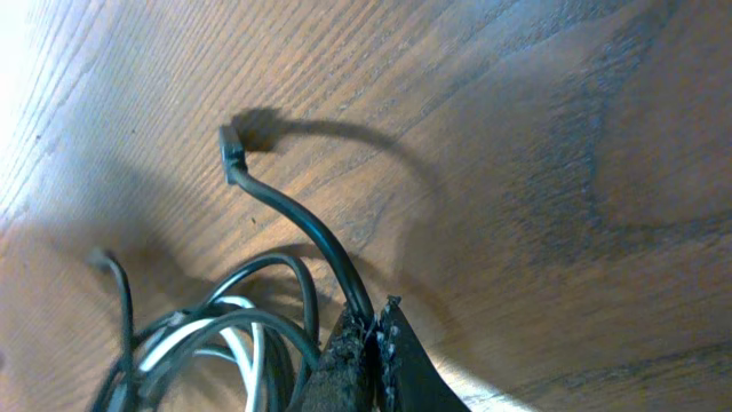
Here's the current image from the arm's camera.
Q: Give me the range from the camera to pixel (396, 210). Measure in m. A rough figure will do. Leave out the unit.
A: 0.11
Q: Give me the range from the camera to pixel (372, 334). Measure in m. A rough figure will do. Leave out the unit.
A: 0.08
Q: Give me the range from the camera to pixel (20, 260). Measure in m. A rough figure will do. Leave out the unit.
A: 0.33
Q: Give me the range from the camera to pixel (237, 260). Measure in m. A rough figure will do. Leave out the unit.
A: 0.16
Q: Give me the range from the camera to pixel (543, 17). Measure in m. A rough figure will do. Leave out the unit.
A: 0.09
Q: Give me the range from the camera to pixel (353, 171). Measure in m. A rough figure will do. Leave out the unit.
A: 0.12
